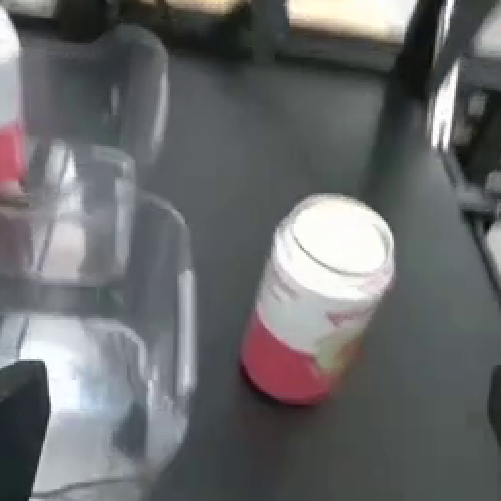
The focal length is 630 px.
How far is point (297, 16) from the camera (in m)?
0.75
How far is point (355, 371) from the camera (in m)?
0.43
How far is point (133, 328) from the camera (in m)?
0.42
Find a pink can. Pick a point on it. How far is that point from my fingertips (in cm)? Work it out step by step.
Where the fingertips would meet: pixel (280, 396), depth ≈ 11.0 cm
Pink can: pixel (318, 299), depth ≈ 32.1 cm
Forward = object depth - fingertip depth = 32.1 - 11.0 = 21.1 cm
Right of the fingertips ≈ 3.9 cm
Down from the fingertips ≈ -1.2 cm
Total distance = √(forward² + right² + down²) = √(21.1² + 3.9² + (-1.2)²) = 21.5 cm
